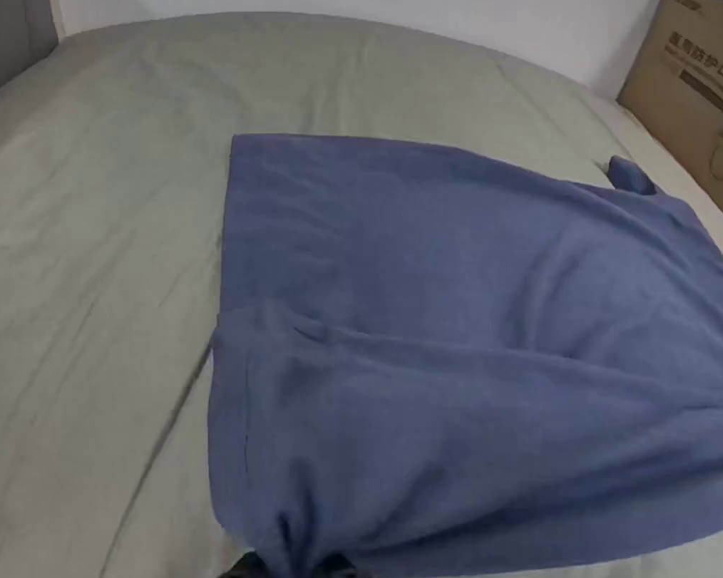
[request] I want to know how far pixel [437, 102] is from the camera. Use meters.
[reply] around 0.506 meters
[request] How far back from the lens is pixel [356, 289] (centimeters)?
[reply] around 24.0 centimeters
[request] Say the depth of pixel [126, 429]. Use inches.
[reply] around 6.2 inches
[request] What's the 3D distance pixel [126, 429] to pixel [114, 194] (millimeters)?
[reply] around 201 millimeters
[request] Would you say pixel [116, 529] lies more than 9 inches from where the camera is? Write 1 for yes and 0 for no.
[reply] 0
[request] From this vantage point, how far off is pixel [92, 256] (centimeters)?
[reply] around 22.8 centimeters
